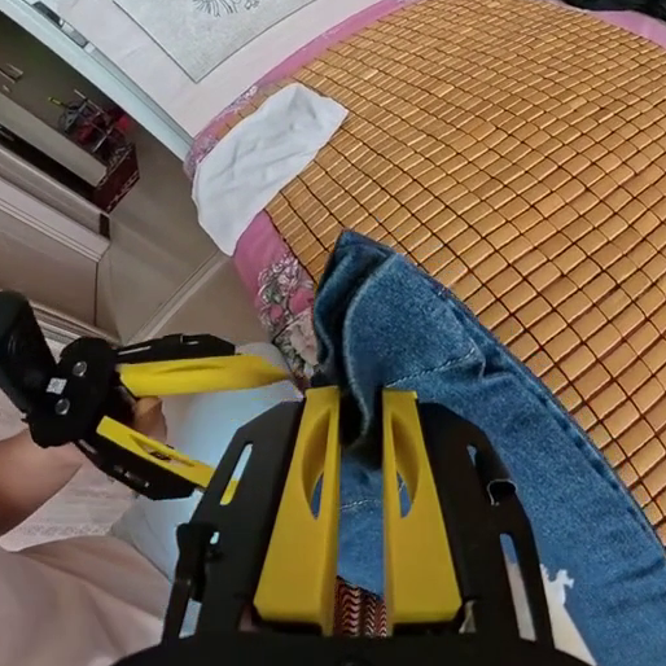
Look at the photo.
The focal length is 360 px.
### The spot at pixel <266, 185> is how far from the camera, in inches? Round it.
~26 in.

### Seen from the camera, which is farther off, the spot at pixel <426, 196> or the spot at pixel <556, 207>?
The spot at pixel <426, 196>.

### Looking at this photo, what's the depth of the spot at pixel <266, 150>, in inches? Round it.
~27 in.

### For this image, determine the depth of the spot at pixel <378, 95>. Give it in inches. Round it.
~26 in.

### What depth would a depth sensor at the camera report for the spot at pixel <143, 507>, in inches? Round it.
~16 in.

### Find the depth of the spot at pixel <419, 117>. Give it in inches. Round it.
~23 in.

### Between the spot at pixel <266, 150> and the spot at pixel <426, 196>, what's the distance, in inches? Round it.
~14 in.

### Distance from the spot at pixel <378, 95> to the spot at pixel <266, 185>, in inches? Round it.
~12 in.

